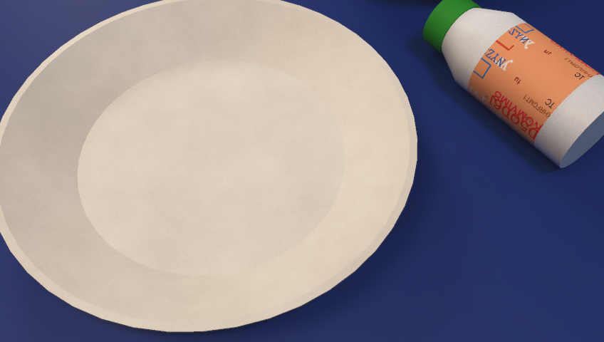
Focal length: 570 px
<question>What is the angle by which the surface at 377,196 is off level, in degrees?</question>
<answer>36 deg</answer>
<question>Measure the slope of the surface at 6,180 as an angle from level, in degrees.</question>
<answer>38 deg</answer>
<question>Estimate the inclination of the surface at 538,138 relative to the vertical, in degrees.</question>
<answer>9 deg</answer>
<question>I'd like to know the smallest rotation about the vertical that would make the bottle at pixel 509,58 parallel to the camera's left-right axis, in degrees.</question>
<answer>53 deg</answer>
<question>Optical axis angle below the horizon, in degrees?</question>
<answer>55 deg</answer>
